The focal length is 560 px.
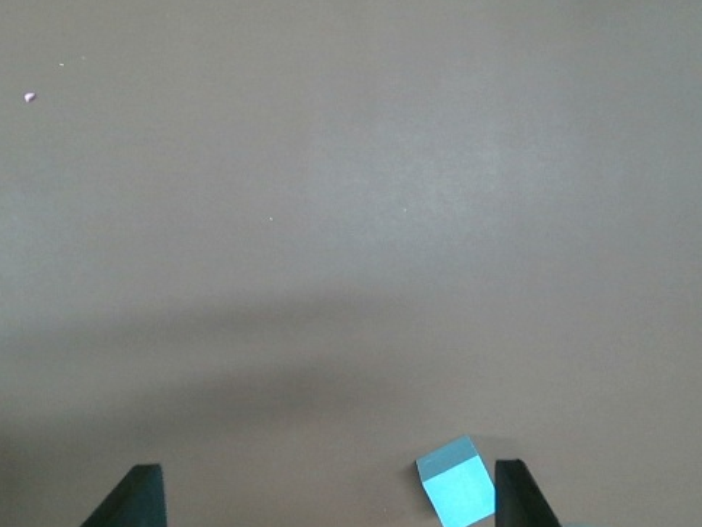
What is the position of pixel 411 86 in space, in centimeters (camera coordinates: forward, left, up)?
(56.8, -6.1, 18.0)

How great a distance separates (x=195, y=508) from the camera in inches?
23.25

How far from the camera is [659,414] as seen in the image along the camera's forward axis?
0.582 m

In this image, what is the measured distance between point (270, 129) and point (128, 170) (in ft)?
0.492

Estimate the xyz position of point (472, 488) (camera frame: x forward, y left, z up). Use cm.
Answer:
(53.0, -11.6, -21.4)

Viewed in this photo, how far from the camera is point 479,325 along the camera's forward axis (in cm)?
57.9

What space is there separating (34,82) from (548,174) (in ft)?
1.741

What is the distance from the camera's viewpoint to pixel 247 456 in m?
0.588

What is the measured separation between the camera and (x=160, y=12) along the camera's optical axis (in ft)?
1.858

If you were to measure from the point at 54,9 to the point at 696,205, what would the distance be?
0.686m

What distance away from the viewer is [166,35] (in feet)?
1.861

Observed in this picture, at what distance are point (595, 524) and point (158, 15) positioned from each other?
0.698 meters

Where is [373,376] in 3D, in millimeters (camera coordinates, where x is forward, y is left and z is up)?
(583, -24, -117)

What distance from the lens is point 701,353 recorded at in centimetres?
57.9

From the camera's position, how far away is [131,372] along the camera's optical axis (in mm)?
584

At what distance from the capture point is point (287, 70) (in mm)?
568

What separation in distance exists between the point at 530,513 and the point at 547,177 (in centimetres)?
50.2

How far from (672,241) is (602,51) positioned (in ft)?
0.689
